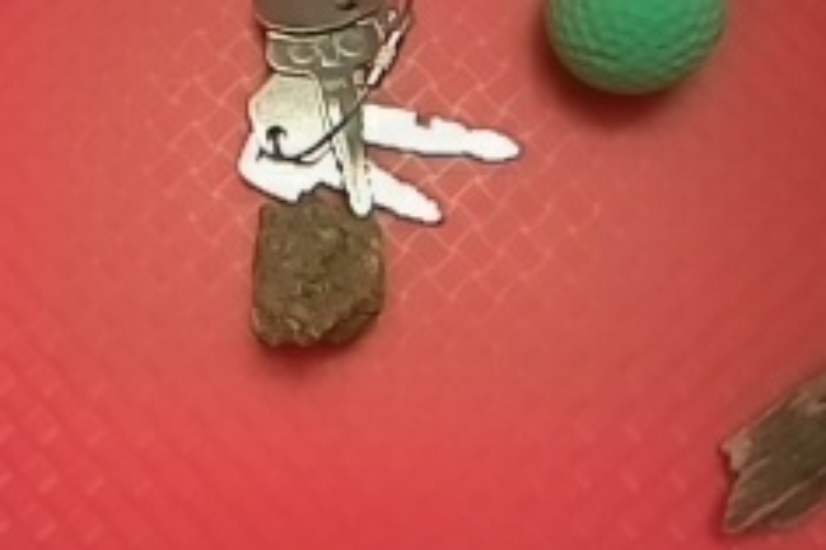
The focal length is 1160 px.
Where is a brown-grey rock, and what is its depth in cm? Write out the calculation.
Location: (313, 271)
Endpoints: (320, 190), (320, 348)
Size in pixels = 348 − 190 = 158 px
True size ≈ 4.0 cm
Distance from the camera = focal length × true size ÷ size in pixels = 1160 × 4.0 ÷ 158 = 29.4 cm
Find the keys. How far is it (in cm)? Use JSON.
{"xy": [344, 92], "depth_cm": 30.1}
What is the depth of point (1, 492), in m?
0.30
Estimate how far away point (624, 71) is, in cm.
28.6
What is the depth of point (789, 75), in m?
0.30
